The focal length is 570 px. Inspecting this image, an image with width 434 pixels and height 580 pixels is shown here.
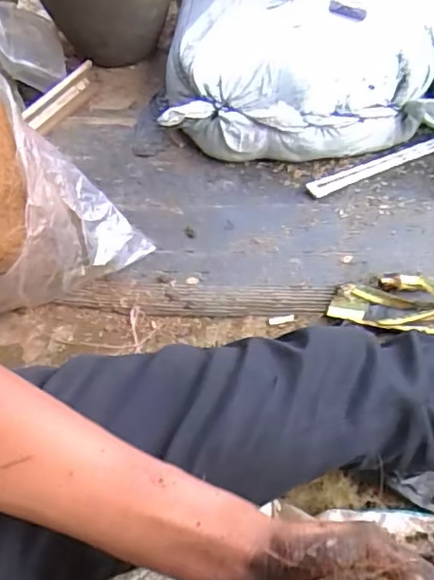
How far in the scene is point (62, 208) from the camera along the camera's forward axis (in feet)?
2.336

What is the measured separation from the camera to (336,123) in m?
0.862

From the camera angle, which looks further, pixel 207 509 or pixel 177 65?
pixel 177 65

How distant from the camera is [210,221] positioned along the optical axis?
845 millimetres

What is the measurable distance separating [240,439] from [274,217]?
472mm

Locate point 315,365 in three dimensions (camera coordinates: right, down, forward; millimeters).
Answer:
(79, 61, 458)

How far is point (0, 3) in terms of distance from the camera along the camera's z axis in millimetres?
1052

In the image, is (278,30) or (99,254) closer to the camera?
(99,254)

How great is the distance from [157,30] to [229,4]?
228 millimetres

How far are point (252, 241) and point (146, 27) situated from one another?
563 mm

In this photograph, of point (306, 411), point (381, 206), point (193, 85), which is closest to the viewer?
point (306, 411)

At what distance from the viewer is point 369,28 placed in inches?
34.89

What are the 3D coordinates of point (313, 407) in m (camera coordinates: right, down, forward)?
(0.076, 0.093, 0.448)

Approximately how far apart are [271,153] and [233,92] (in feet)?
0.359

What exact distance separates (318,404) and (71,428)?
0.209 meters

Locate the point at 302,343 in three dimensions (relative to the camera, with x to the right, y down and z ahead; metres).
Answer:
(0.071, 0.045, 0.471)

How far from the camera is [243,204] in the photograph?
865 millimetres

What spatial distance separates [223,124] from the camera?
0.898 meters

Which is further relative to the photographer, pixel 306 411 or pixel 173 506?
pixel 306 411

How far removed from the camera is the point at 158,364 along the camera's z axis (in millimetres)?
443

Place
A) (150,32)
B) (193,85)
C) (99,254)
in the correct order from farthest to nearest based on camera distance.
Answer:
(150,32)
(193,85)
(99,254)

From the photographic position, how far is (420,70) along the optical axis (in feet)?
2.859

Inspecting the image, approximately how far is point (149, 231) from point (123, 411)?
459 mm
